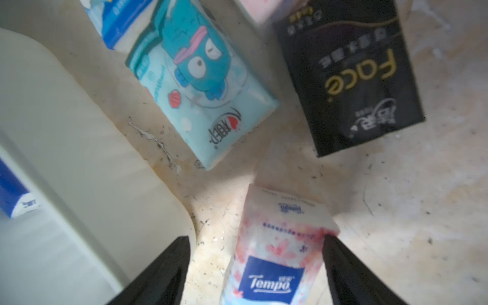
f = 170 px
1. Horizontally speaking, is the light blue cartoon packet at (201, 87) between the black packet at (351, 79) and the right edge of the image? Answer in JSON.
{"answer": "no"}
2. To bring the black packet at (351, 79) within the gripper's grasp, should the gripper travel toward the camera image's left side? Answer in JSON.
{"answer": "no"}
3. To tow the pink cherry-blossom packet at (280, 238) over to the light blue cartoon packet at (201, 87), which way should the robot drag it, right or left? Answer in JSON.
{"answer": "left"}
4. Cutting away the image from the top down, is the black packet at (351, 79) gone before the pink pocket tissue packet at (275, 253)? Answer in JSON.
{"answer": "yes"}
